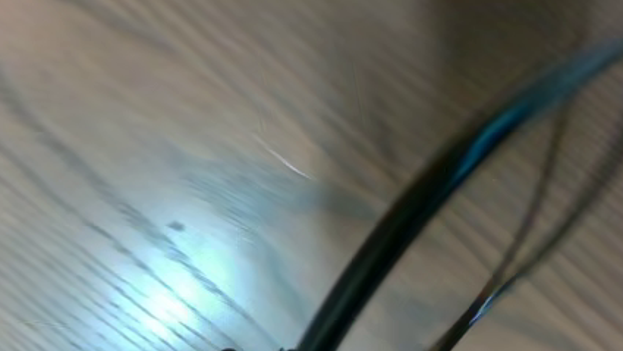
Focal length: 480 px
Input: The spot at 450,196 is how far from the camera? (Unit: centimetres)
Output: 21.5
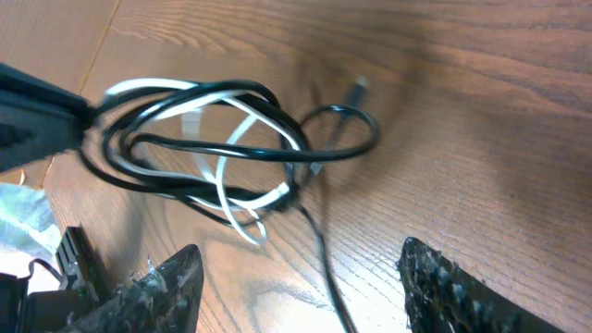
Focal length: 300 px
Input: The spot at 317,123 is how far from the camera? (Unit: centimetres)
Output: 27.9
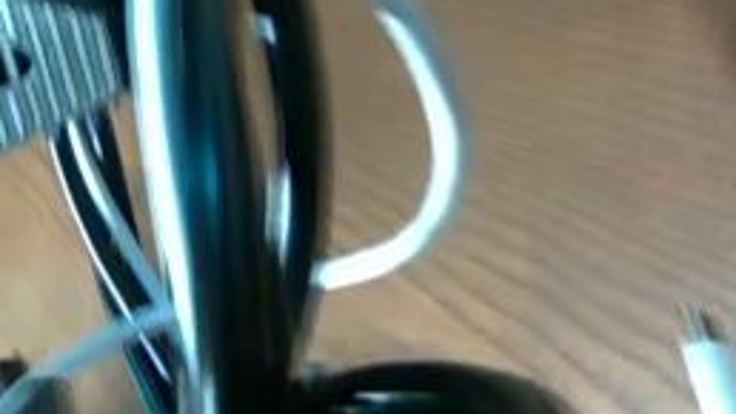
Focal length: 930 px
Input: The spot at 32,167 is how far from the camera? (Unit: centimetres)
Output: 65.8
